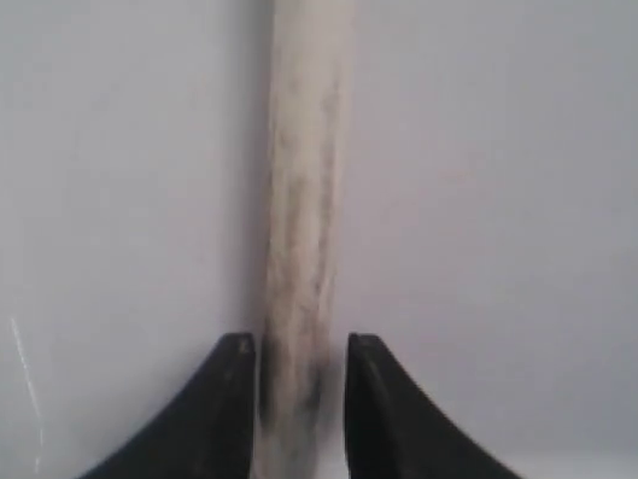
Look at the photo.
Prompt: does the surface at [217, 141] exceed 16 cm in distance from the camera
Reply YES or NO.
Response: NO

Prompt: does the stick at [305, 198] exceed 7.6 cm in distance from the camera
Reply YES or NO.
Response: YES

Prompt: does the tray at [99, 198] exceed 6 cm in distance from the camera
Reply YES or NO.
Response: YES

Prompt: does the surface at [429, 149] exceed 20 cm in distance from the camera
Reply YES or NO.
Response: NO

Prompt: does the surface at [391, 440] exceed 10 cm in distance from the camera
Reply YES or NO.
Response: NO

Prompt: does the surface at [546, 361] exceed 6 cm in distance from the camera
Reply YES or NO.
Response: YES

